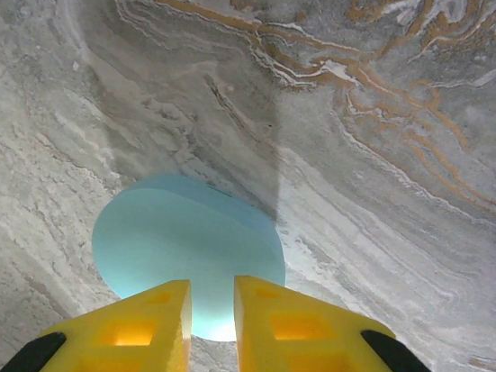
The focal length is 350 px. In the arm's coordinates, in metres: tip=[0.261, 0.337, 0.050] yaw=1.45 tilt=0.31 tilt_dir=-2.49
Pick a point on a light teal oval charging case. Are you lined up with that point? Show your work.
Light teal oval charging case: pixel (170, 228)
Where the gripper would land: (216, 284)
Gap right in the picture ≈ -0.013 m
Gap up in the picture ≈ 0.016 m
Picture right, in the arm's axes = (cos(yaw), sin(yaw)) = (cos(1.45), sin(1.45)) = (0.121, 0.993)
Picture up, in the arm's axes = (-sin(yaw), cos(yaw)) = (-0.993, 0.121)
Move = gap right × picture right + gap up × picture up = -0.013 × (0.121, 0.993) + 0.016 × (-0.993, 0.121) = (-0.017, -0.011) m
Target = tip + move = (0.261, 0.337) + (-0.017, -0.011) = (0.244, 0.326) m
Length of the move = √((-0.017)² + (-0.011)²) = 0.02025 m
Lined up (within 0.02 m)? 0.02025 ≥ 0.02, so no
